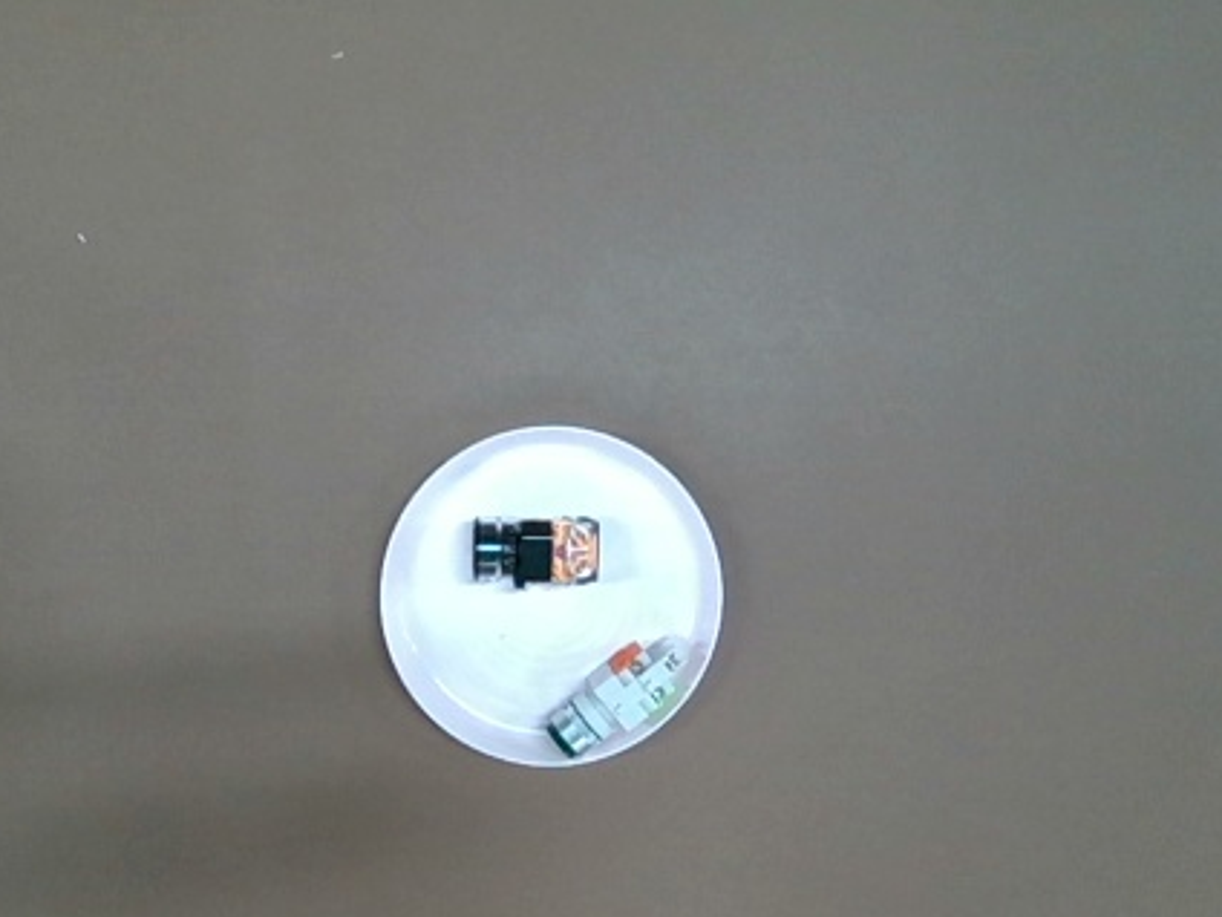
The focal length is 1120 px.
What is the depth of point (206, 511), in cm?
61.0
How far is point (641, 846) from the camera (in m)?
0.63
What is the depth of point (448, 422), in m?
0.60
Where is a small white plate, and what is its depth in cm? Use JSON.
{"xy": [488, 658], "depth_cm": 61.9}
